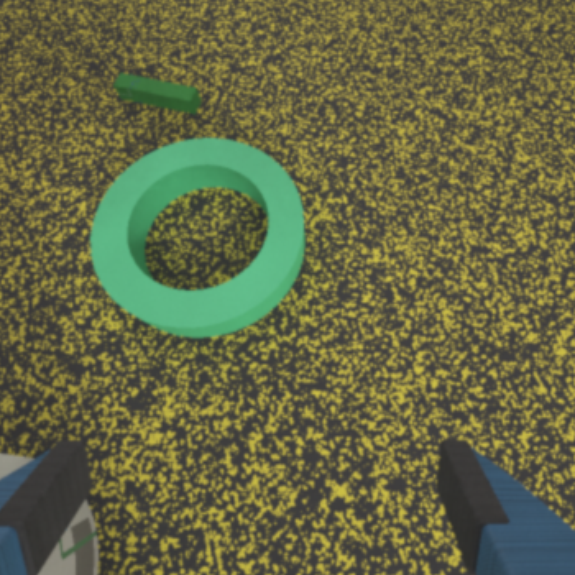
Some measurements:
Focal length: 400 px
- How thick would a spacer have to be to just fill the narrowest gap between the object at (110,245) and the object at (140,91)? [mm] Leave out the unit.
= 41
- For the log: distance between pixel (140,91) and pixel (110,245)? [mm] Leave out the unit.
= 118
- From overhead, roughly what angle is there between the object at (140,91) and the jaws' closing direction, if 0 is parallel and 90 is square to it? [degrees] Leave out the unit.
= 14
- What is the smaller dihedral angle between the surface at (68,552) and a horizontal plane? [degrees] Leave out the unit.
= 82
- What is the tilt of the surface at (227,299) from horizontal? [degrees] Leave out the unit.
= 0
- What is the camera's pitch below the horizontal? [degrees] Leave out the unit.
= 72
